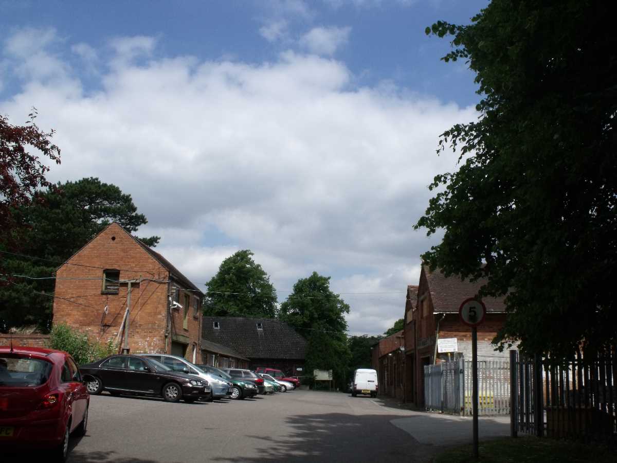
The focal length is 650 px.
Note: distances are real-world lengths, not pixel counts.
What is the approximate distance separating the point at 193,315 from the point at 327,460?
33.7 m

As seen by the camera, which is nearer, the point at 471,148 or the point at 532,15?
the point at 532,15

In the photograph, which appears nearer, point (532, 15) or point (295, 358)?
point (532, 15)

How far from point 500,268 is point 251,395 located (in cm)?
2302

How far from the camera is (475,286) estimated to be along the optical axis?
2980cm

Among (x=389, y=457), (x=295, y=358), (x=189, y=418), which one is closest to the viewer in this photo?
(x=389, y=457)

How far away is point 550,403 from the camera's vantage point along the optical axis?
1264 centimetres

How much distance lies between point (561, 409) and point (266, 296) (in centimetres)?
6843

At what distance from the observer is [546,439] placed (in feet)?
41.4

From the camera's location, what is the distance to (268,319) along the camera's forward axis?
75438 millimetres

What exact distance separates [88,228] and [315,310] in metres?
34.5

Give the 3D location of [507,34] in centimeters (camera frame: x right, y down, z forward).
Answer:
(299, -296, 977)

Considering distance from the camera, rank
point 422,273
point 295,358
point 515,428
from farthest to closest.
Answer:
point 295,358
point 422,273
point 515,428

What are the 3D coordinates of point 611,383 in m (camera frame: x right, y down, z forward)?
(5.04, 2.52, 10.84)

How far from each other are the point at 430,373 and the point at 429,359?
4304mm

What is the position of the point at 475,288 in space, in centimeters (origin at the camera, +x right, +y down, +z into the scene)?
(772, 263, 3008)

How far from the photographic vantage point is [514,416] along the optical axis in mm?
13562

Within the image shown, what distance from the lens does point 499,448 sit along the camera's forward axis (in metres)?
11.6

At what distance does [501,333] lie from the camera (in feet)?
36.6

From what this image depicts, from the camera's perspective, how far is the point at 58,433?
27.7 feet

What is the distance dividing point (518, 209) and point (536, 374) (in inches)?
184

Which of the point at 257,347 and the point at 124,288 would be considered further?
the point at 257,347

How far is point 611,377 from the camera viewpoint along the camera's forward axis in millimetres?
10914
